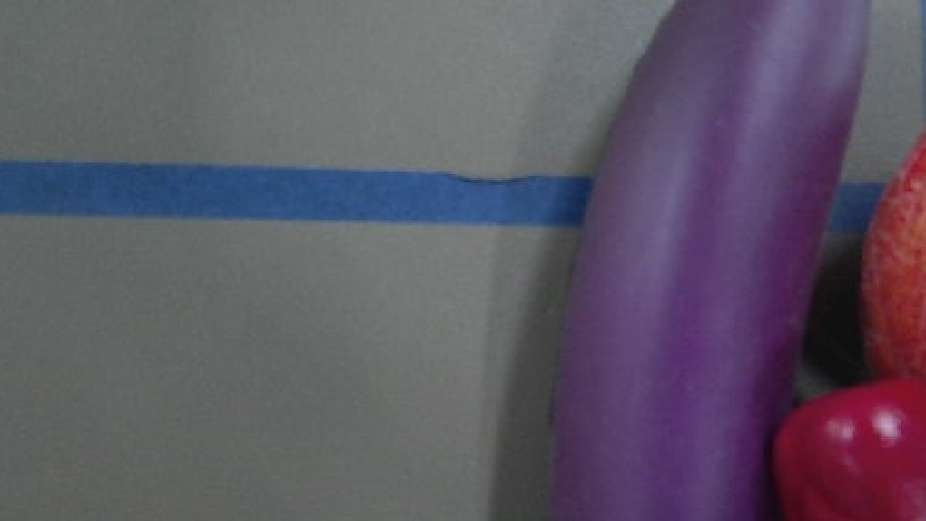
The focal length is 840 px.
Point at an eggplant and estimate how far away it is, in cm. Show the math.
Pixel: (714, 184)
Endpoints: (566, 320), (798, 353)
Size in the image = √((798 - 566)² + (353 - 320)²) = 234 px
Actual size ≈ 3.7 cm
Depth = focal length · actual size / size in the image = 840 · 3.7 / 234 = 13.3 cm
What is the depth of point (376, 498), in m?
0.160
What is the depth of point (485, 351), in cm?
16.3
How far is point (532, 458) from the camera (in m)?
0.164
